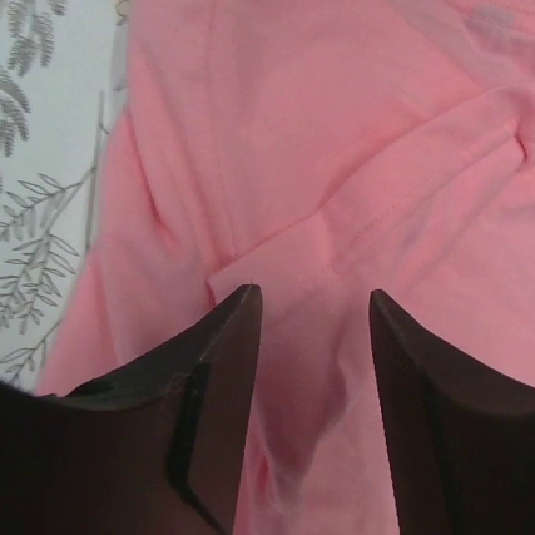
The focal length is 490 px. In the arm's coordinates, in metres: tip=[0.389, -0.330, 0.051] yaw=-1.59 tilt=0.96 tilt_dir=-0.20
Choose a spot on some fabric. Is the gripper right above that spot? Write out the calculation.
Fabric: at (363, 112)
Spot straight below the gripper: (299, 295)
Gap right in the image ≈ 0.028 m
Gap up in the image ≈ 0.070 m
Image right, in the arm's axes = (cos(yaw), sin(yaw)) = (cos(-1.59), sin(-1.59)) = (-0.019, -1.000)
Image up, in the arm's axes = (-sin(yaw), cos(yaw)) = (1.000, -0.019)
Move = gap right × image right + gap up × image up = 0.028 × (-0.019, -1.000) + 0.070 × (1.000, -0.019) = (0.069, -0.029) m
Target = tip + move = (0.389, -0.330) + (0.069, -0.029) = (0.458, -0.359) m
Distance to move = √(0.069² + (-0.029)²) = 0.075 m
Lined up (within 0.02 m)? 0.075 ≥ 0.02, so no
